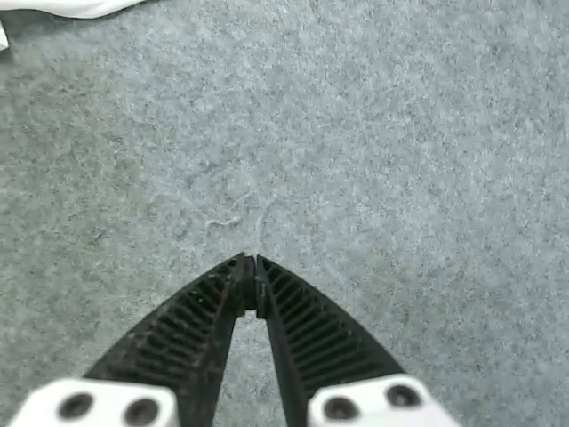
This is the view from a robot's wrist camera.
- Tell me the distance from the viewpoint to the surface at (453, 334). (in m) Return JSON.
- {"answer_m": 0.256}
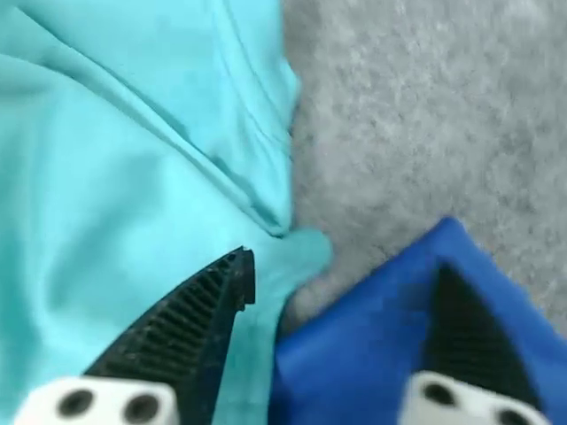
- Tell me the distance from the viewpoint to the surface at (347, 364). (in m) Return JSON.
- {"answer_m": 0.158}
